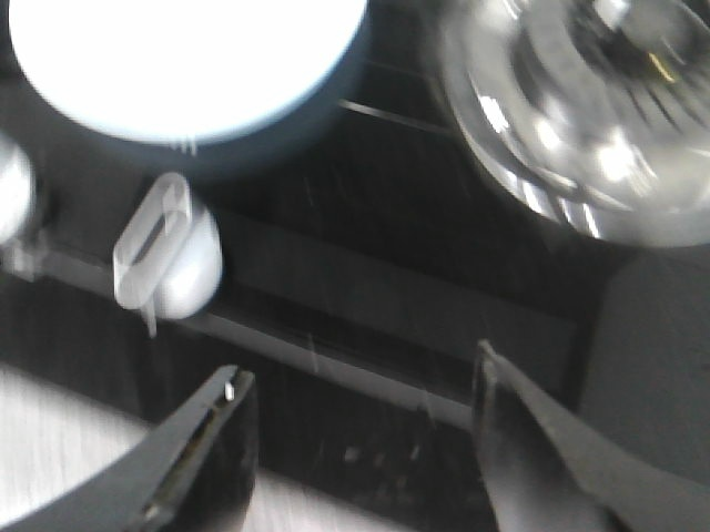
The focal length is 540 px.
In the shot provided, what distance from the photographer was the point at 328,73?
282 millimetres

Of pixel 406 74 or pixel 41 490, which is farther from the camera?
pixel 406 74

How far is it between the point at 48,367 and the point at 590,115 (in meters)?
0.263

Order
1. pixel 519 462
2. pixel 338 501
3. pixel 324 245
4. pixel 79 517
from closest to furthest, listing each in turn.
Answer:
pixel 79 517 < pixel 519 462 < pixel 338 501 < pixel 324 245

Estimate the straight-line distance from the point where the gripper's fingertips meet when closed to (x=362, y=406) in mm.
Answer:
119

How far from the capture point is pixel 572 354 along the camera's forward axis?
232mm

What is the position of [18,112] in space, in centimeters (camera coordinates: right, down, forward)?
(-17.8, -7.5, 29.5)

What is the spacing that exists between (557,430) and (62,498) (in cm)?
6.9

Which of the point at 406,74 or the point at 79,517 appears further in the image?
the point at 406,74

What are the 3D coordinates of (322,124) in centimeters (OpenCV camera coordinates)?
(-1.5, -6.5, 27.4)

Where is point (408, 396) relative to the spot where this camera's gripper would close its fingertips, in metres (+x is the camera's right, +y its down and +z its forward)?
(0.021, 0.028, 0.114)

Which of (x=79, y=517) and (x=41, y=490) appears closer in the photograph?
(x=79, y=517)

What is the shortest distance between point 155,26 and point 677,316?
29.5 centimetres

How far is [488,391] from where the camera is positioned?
10.3 centimetres

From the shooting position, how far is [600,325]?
235mm

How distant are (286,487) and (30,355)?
13.3cm

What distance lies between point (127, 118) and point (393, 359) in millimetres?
180

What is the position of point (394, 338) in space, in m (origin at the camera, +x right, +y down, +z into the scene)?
(0.019, 0.037, 0.239)

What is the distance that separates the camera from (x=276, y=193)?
0.264 m

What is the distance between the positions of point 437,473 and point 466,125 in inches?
6.14

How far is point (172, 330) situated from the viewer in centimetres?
24.5

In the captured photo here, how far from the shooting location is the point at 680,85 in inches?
9.45

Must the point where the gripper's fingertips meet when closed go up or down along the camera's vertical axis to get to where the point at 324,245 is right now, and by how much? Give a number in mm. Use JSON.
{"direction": "up", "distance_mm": 36}

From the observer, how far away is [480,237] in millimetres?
251

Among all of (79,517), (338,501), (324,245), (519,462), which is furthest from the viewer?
(324,245)

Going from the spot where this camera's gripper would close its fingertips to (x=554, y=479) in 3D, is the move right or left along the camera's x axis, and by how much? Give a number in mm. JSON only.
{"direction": "right", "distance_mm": 24}

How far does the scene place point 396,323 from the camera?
241 mm
